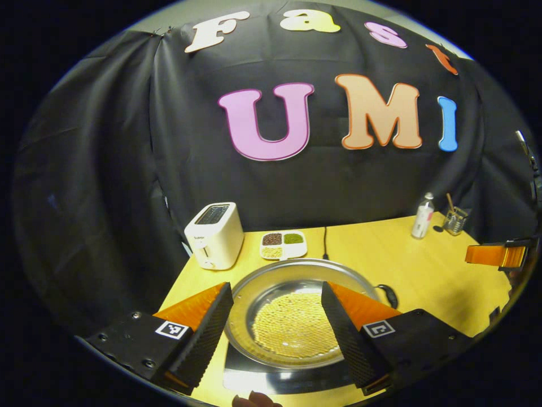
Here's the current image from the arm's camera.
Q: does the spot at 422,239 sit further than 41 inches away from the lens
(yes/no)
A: no
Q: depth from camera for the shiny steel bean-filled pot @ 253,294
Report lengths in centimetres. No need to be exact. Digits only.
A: 32
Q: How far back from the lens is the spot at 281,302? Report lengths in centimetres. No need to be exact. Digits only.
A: 33
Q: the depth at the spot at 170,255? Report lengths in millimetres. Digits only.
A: 683
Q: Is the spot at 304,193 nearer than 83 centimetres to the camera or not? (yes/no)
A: yes
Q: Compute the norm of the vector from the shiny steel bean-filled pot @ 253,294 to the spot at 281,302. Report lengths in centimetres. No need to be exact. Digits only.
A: 6
